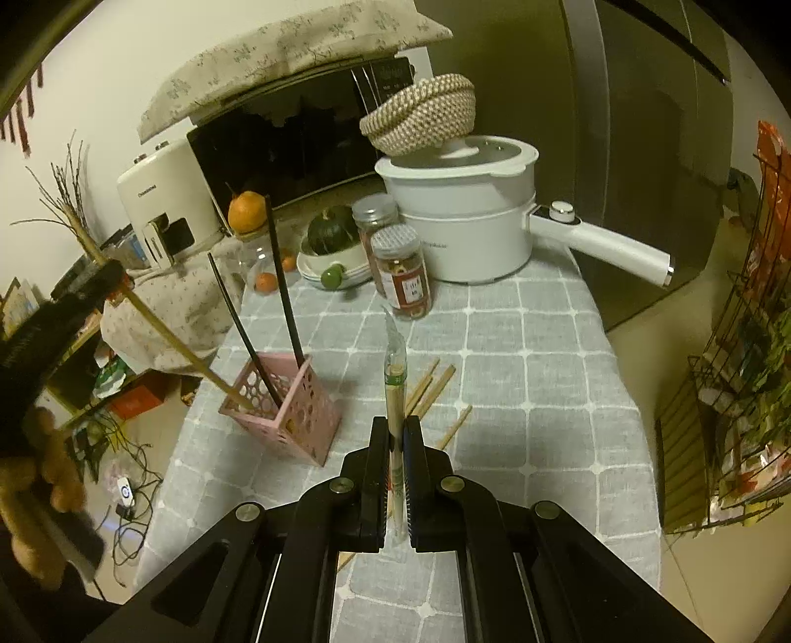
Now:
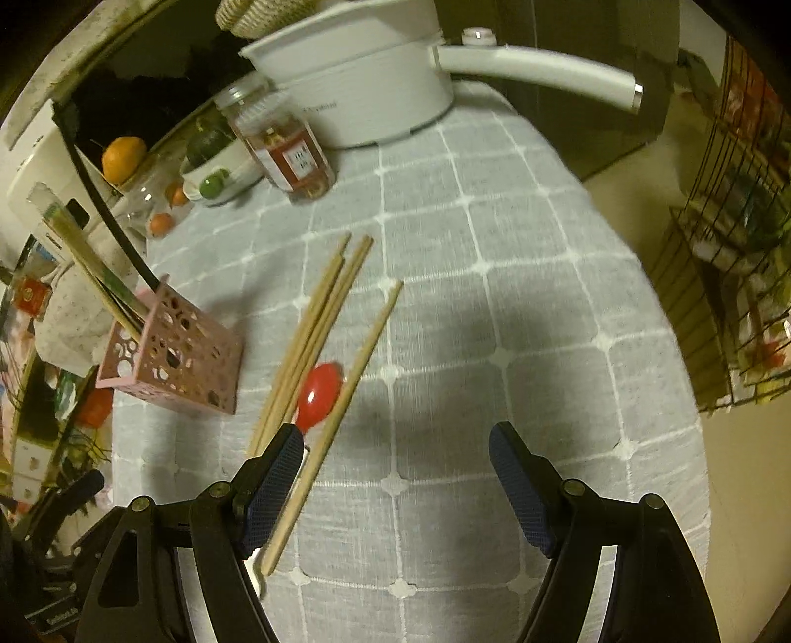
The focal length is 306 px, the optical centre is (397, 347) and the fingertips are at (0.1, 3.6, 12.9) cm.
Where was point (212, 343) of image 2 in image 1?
[323, 412]
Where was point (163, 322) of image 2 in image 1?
[300, 389]
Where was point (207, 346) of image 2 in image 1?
[320, 414]
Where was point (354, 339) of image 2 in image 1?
[431, 438]
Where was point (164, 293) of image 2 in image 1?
[306, 369]
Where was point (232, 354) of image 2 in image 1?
[331, 423]
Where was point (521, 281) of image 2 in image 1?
[551, 420]
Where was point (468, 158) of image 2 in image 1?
[534, 314]
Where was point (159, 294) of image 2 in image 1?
[303, 369]
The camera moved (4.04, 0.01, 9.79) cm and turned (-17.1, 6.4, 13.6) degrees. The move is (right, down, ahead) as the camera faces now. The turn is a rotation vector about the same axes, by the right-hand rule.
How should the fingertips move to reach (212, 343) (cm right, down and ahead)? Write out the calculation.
In image 1: (323, 412)
Lens distortion: too large to triangulate
Depth by eye ~ 20.2 cm
Right of the camera ~ -14.2 cm
Down from the camera ~ -0.3 cm
Offset = (right, down, depth) - fingertips = (-14.2, -0.3, 20.2) - (0.1, 3.6, 12.9) = (-14.3, -3.9, 7.3) cm
Would the fingertips close on that exact spot? no
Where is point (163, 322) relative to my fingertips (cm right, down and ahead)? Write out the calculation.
In image 1: (300, 389)
Lens distortion: too large to triangulate
Depth by eye ~ 15.3 cm
Right of the camera ~ -15.1 cm
Down from the camera ~ -1.6 cm
Offset = (right, down, depth) - fingertips = (-15.1, -1.6, 15.3) - (0.1, 3.6, 12.9) = (-15.2, -5.2, 2.4) cm
Would the fingertips close on that exact spot? no
